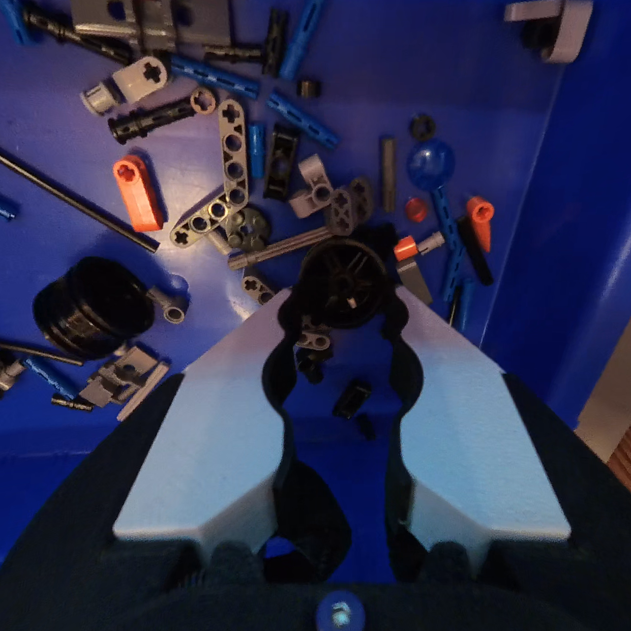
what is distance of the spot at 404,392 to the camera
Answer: 10.3 centimeters
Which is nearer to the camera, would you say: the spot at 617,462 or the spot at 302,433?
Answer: the spot at 302,433
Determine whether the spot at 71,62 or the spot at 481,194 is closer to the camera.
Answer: the spot at 71,62
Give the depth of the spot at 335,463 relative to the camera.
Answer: 20.0 centimeters
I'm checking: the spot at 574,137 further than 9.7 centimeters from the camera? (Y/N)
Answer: Y
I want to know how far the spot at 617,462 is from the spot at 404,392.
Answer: 41.4 centimeters
